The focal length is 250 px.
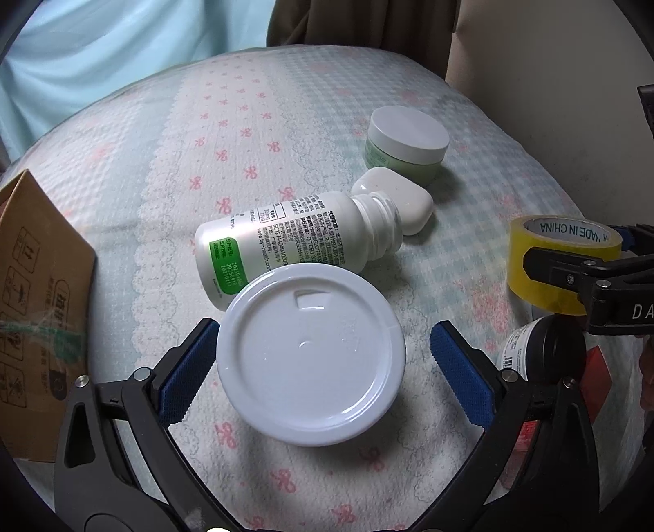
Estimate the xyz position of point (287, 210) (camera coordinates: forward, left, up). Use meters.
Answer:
(0.117, 0.019, 0.019)

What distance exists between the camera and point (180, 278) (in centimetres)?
14.1

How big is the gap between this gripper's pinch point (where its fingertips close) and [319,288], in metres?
0.046

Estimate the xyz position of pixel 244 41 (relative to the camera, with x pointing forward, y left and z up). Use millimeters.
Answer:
(542, 257, 644)

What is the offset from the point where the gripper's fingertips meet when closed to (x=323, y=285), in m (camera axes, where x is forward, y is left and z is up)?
(-0.040, 0.001, 0.022)

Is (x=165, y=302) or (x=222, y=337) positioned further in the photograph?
(x=165, y=302)

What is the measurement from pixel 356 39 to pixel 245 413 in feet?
2.435

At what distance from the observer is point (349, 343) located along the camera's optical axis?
8.2cm

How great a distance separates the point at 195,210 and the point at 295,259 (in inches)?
4.14

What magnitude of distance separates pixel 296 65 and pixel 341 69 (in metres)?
0.075

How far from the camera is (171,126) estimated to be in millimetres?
229

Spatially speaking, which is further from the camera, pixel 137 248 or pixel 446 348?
pixel 137 248

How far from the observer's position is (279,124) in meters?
0.228

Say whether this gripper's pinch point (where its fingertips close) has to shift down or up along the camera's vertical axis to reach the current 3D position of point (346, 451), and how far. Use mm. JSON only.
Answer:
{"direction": "down", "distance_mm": 67}

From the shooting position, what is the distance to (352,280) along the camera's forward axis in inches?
3.59

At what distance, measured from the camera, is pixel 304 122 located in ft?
0.763

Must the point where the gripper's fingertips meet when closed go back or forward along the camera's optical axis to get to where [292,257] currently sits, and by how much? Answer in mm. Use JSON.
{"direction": "back", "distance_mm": 20}

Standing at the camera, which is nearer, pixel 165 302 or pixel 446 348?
pixel 446 348

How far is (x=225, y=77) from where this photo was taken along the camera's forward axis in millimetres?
305

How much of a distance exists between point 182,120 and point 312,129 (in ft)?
0.537

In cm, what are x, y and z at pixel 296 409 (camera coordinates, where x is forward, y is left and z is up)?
(6.9, 1.0, -5.1)

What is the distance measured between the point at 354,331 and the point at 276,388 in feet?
0.109

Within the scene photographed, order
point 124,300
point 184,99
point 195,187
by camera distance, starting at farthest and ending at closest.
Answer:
point 184,99 → point 195,187 → point 124,300

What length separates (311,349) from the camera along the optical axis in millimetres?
80

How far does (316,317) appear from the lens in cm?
8.5

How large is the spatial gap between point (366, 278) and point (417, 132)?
0.396 feet

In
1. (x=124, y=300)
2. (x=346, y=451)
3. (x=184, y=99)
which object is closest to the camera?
(x=346, y=451)
